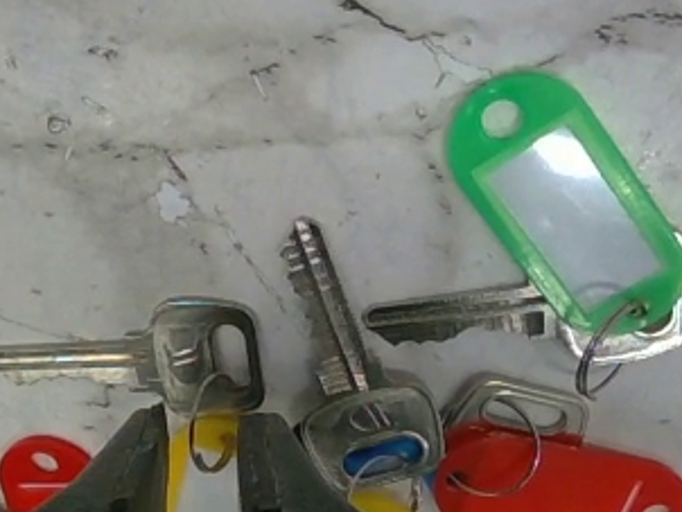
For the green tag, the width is 21 millimeters.
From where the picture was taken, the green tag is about 136 millimeters away.
